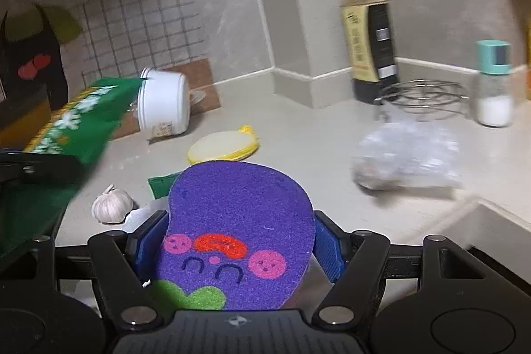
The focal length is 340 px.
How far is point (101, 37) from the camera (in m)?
0.661
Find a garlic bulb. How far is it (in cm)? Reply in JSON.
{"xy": [113, 204], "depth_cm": 36.7}
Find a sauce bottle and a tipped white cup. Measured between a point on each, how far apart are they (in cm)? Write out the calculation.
Sauce bottle: at (369, 49), depth ≈ 52.4 cm
Tipped white cup: at (165, 107), depth ≈ 58.6 cm
Gap across the image ≈ 36.5 cm
Depth gap = 58.6 - 52.4 = 6.2 cm
Distance = √(gap across the image² + depth gap²) = √(36.5² + 6.2²) = 37.0 cm
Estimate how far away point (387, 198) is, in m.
0.306
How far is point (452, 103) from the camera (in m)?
0.471
